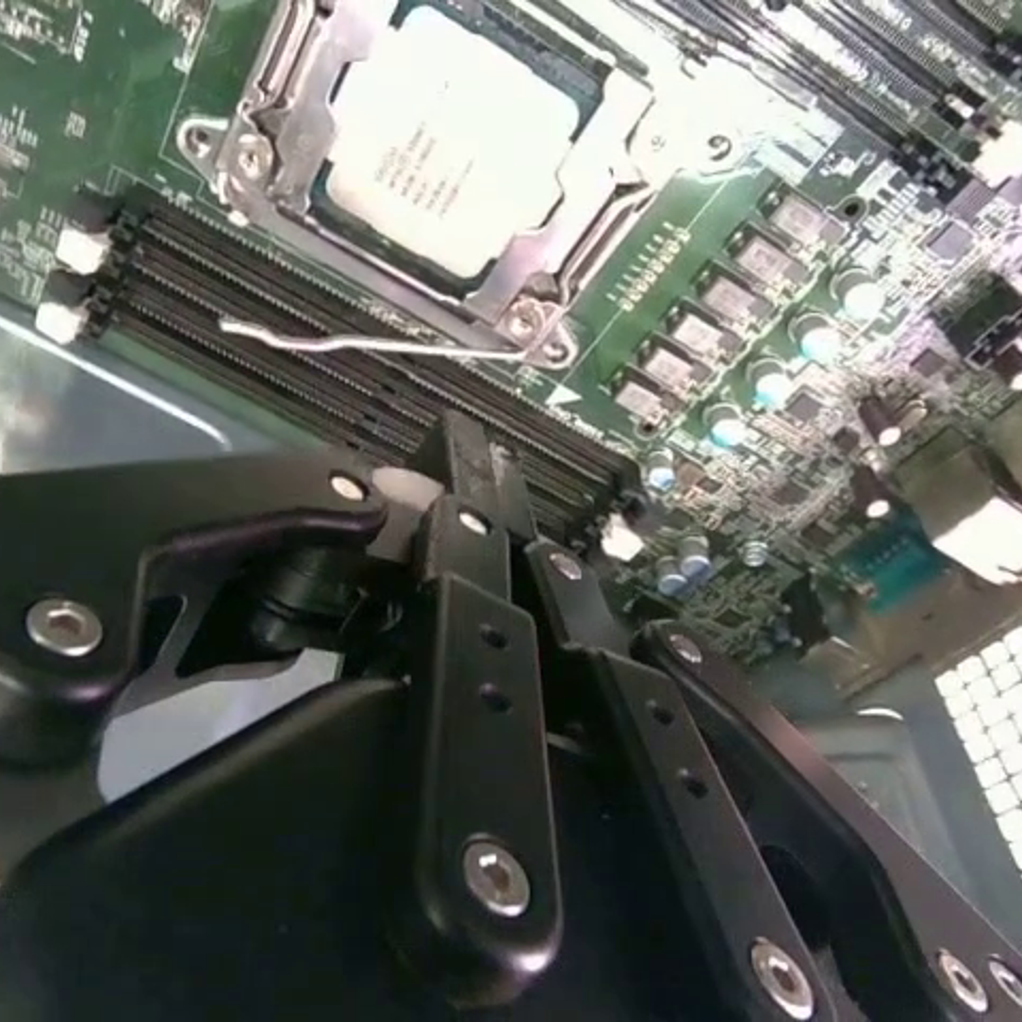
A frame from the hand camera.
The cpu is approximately 5 centimeters in width.
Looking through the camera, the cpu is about 17 centimeters away.
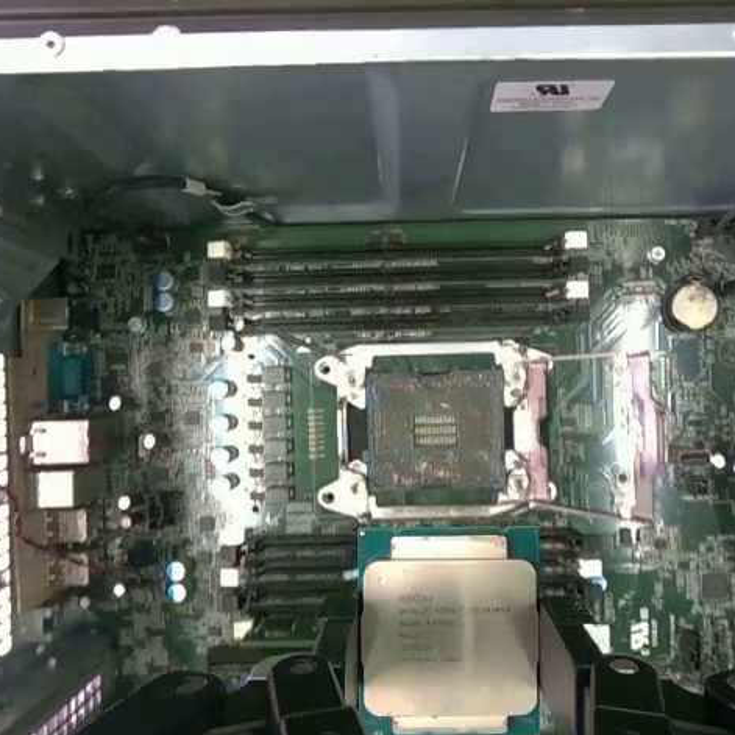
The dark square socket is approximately 6 centimeters in width.
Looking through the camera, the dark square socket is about 27 centimeters away.
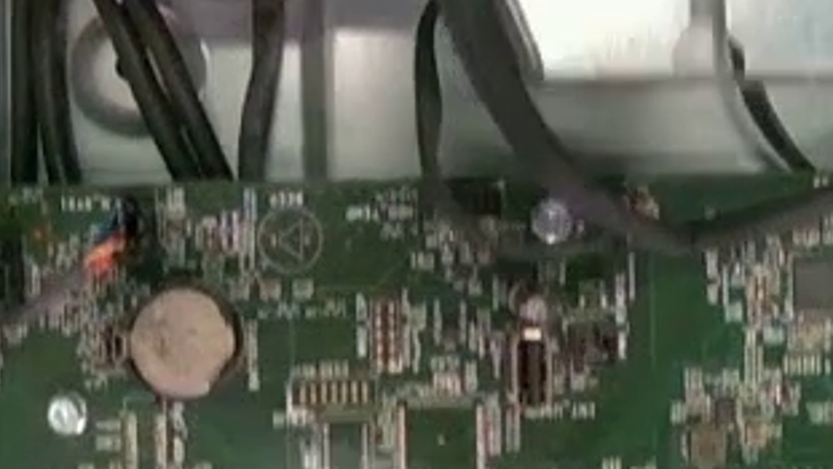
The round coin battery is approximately 2 centimeters in width.
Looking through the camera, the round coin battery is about 20 centimeters away.
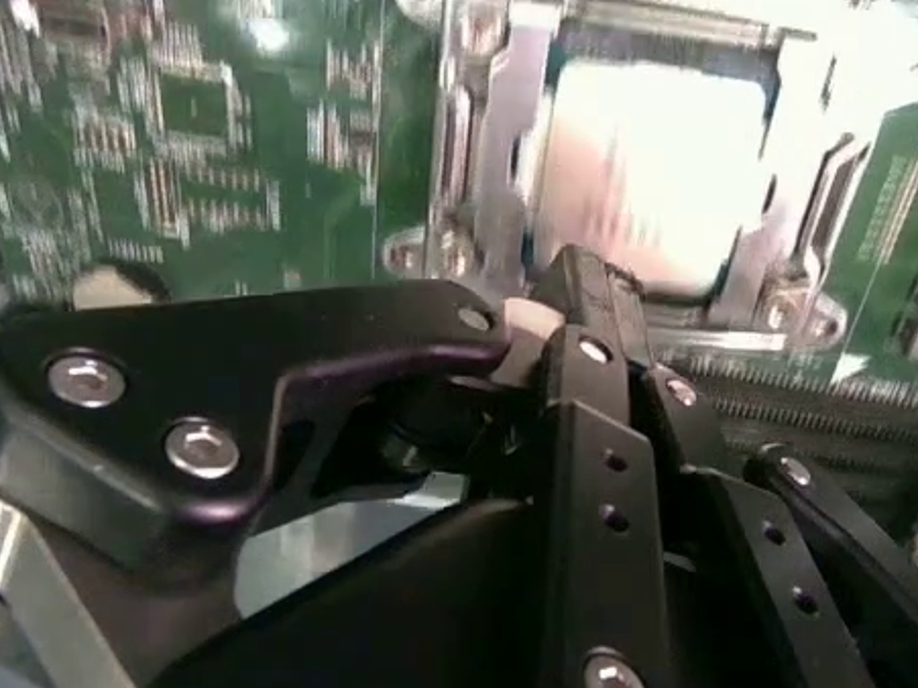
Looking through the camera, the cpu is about 16 centimeters away.
